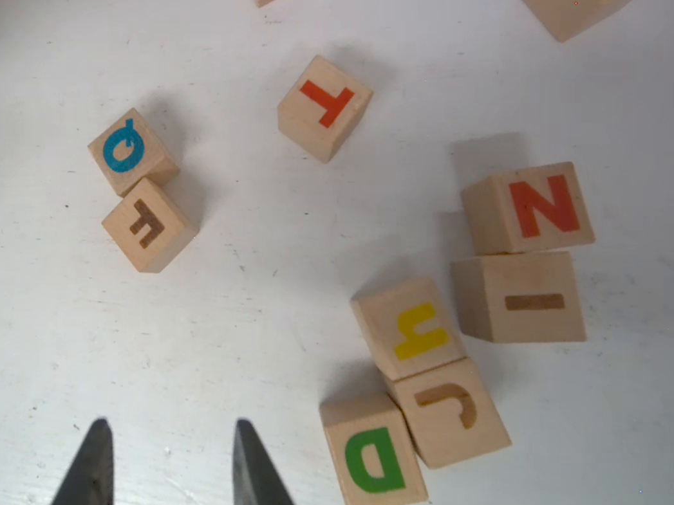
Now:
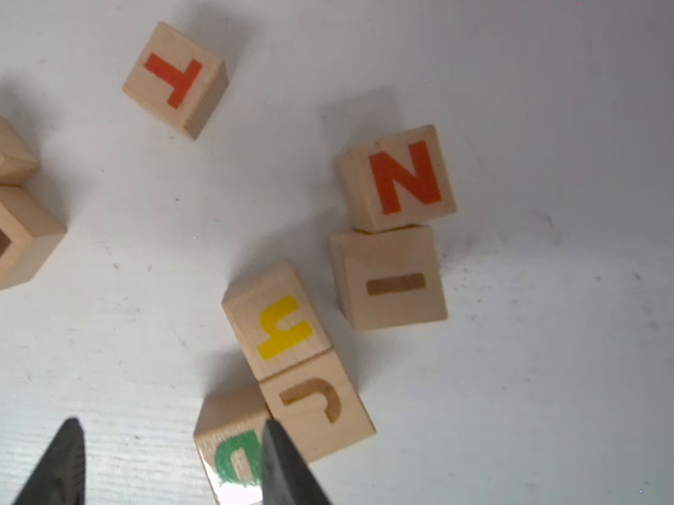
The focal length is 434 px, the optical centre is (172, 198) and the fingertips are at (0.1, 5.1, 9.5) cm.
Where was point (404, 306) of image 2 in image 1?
[543, 324]
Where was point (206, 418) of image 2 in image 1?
[329, 417]
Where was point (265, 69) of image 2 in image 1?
[397, 108]
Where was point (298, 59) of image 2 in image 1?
[430, 102]
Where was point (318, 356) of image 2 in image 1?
[454, 363]
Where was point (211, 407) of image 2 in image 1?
[329, 411]
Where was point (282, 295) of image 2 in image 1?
[421, 302]
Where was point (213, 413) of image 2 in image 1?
[334, 413]
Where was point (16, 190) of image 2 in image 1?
[160, 188]
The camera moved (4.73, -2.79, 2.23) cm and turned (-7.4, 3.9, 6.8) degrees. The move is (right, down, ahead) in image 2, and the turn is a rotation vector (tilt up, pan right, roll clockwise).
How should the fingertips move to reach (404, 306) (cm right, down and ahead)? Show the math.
In image 1: (543, 324)
Lens distortion: small
Without the rotation = (543, 324) rotated by (7.4, -3.9, -6.8) degrees = (496, 221)
Parallax in x = 496 - 404 = 92 px
Pixels from centre = 496 - 172 = 324 px
Depth = (focal length * move right - pixels from centre * move ahead) / parallax = (434 * 4.73 - 324 * 2.23) / 92 = (2052.82 - 722.52) / 92 = 1330.3 / 92 = 14.5 cm
Right of the camera: about 7.8 cm
Down from the camera: about 3.4 cm
From the fingertips = (right, down, depth) - fingertips = (7.8, 3.4, 14.5) - (0.1, 5.1, 9.5) = (7.7, -1.7, 5.0) cm
If I closed now, would that point be between the fingertips? no
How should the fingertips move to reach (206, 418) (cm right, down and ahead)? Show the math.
In image 1: (329, 417)
Lens distortion: small
Without the rotation = (329, 417) rotated by (7.4, -3.9, -6.8) degrees = (309, 330)
Parallax in x = 309 - 206 = 103 px
Pixels from centre = 309 - 172 = 137 px
Depth = (focal length * move right - pixels from centre * move ahead) / parallax = (434 * 4.73 - 137 * 2.23) / 103 = (2052.82 - 305.51) / 103 = 1747.31 / 103 = 17.0 cm
Right of the camera: about 1.3 cm
Down from the camera: about 8.0 cm
From the fingertips = (right, down, depth) - fingertips = (1.3, 8.0, 17.0) - (0.1, 5.1, 9.5) = (1.2, 2.9, 7.5) cm
If I closed now, would that point be between the fingertips? no
